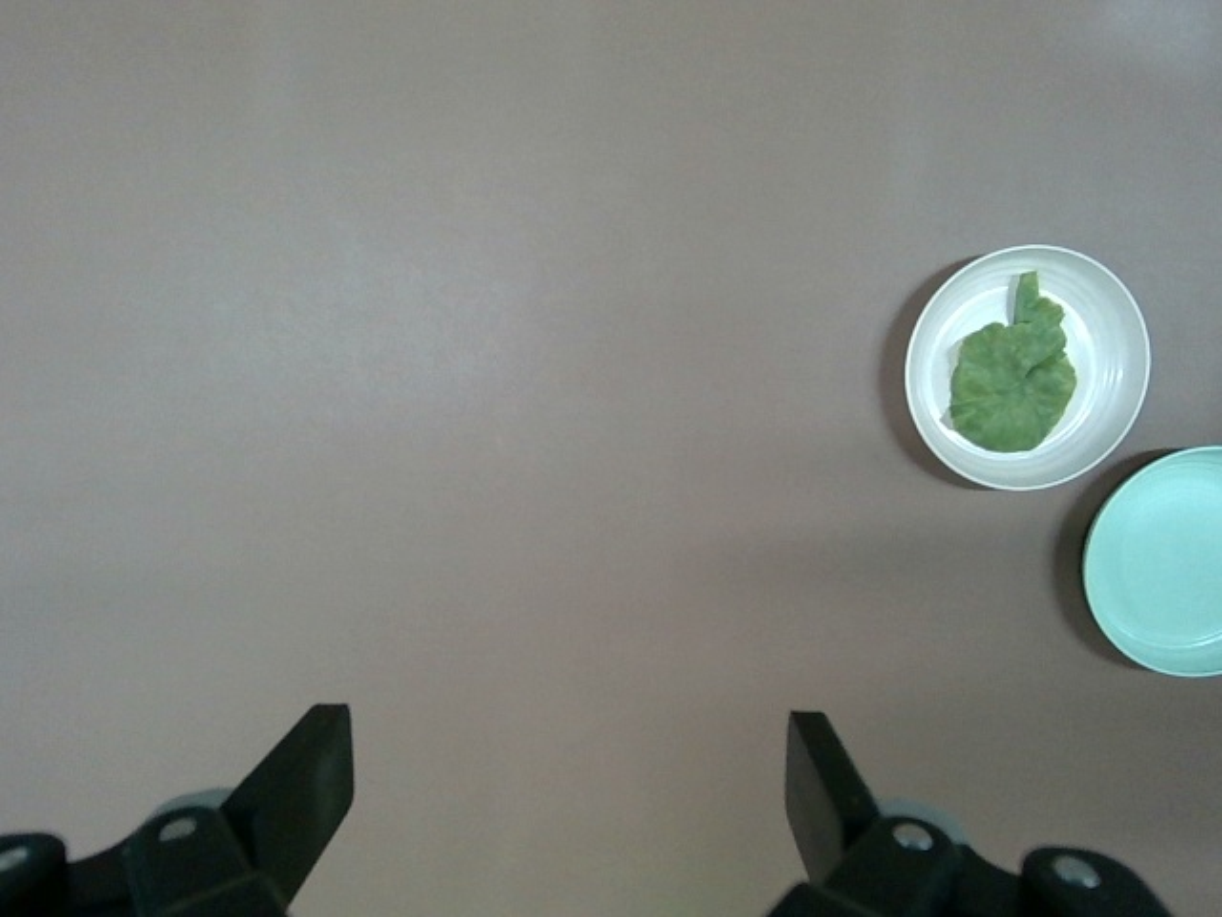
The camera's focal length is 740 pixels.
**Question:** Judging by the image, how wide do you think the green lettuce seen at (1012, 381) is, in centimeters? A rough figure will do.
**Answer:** 12 cm

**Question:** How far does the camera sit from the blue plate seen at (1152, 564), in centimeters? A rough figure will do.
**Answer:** 63 cm

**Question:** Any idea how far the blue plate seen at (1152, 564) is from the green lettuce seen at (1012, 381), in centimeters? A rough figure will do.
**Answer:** 21 cm

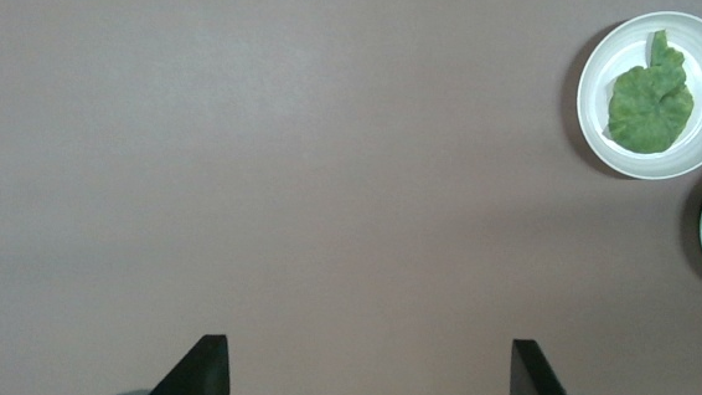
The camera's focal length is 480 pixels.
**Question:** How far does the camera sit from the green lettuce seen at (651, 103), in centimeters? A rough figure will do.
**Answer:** 58 cm

